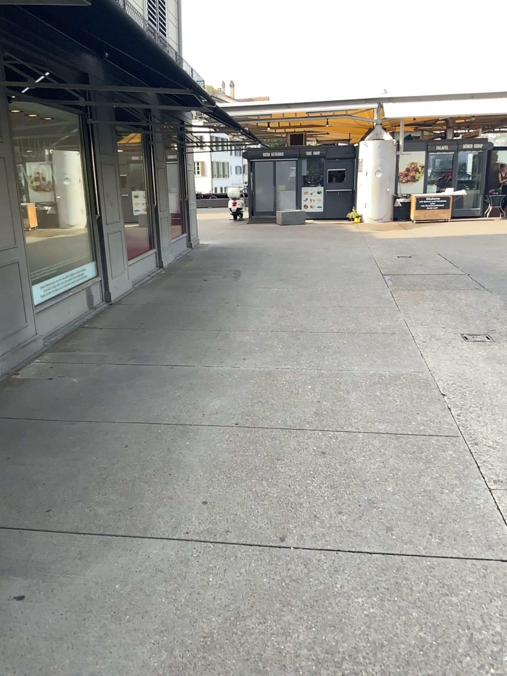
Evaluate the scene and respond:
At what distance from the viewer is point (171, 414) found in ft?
11.9

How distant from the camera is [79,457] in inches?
121

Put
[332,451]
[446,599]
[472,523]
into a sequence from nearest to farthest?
[446,599] → [472,523] → [332,451]

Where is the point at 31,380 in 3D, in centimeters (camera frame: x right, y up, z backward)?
(-169, -38, -432)

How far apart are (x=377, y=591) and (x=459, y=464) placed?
3.60ft

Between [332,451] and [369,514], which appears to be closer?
[369,514]

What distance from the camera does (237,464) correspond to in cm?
297

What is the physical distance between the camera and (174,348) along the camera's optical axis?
499 centimetres

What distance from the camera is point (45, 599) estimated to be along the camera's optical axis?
6.65 feet

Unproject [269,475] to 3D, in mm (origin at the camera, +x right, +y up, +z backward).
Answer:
(86, -737, -2865)

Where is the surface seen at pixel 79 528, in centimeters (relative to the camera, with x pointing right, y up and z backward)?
(-75, -86, -244)

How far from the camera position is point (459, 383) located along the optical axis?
4.09 metres

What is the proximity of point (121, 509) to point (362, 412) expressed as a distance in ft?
5.56

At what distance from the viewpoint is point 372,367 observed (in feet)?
14.6

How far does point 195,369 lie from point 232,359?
373 mm

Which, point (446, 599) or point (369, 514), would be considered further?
point (369, 514)

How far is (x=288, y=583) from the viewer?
2088 mm

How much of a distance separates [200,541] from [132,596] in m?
0.39

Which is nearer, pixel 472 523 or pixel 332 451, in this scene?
pixel 472 523

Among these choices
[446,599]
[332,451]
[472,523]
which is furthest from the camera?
[332,451]

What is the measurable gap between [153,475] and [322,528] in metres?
0.93

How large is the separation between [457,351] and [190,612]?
11.7 ft

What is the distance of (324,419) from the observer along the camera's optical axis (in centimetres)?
351
